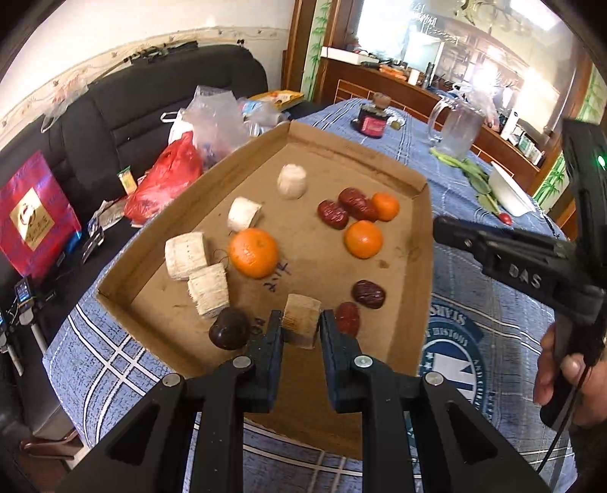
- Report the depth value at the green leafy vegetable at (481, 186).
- 362 millimetres
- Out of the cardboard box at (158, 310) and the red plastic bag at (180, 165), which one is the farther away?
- the red plastic bag
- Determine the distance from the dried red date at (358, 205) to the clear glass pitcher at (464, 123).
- 382 millimetres
